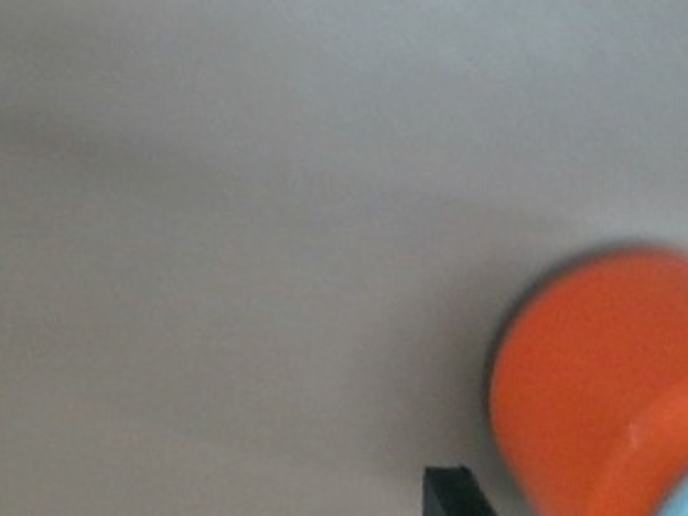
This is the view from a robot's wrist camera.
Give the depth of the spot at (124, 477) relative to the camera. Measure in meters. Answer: around 0.620 meters
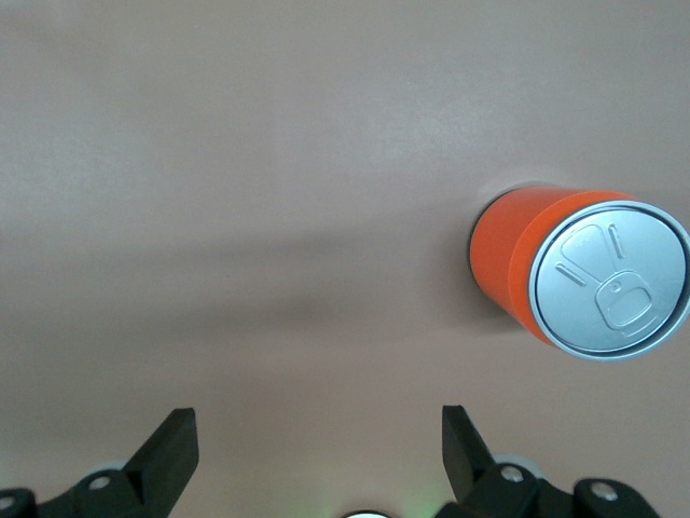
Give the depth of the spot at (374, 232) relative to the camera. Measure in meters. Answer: around 0.608 meters
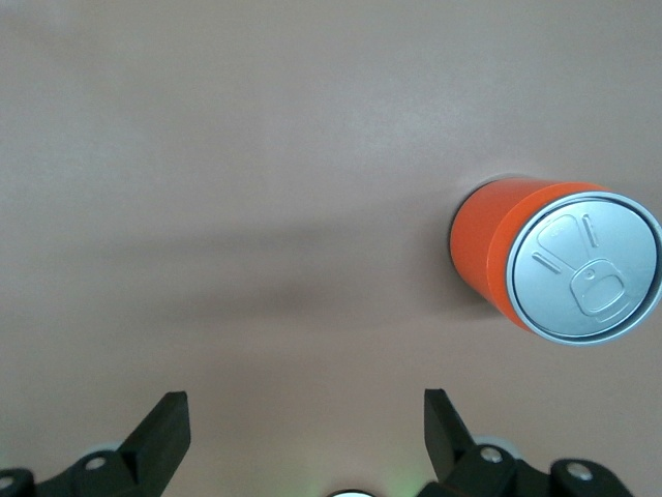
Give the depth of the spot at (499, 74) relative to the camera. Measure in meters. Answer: around 0.559 meters
